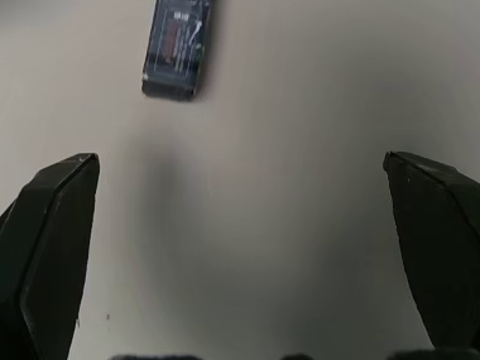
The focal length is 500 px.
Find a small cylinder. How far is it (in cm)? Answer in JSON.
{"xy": [178, 42], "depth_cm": 14.8}
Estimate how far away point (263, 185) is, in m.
0.155
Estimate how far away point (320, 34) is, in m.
0.156
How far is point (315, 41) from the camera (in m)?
0.156
